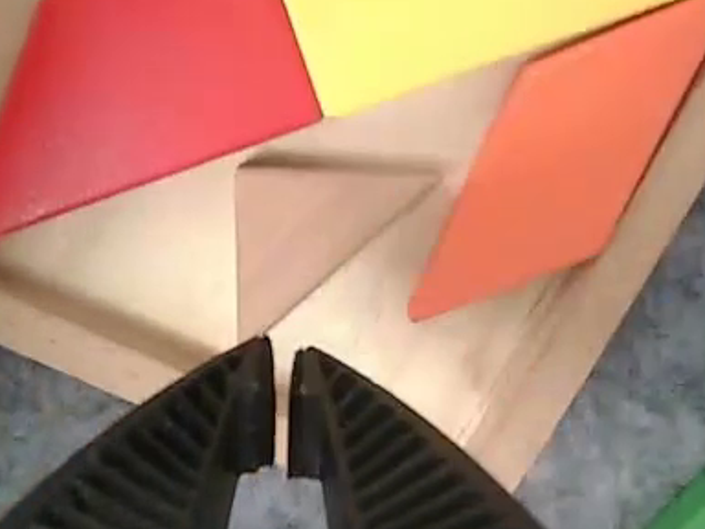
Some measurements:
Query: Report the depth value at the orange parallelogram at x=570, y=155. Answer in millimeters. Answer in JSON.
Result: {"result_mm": 137}
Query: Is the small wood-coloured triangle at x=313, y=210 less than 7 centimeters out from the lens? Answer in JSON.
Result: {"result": false}
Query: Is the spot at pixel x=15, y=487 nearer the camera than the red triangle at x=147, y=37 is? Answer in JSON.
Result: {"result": false}
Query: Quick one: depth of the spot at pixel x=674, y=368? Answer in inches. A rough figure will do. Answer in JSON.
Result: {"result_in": 6}
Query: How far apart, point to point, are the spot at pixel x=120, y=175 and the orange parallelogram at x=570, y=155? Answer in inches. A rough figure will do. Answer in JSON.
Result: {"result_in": 3}
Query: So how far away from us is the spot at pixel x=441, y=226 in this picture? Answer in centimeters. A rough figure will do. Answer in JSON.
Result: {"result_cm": 15}
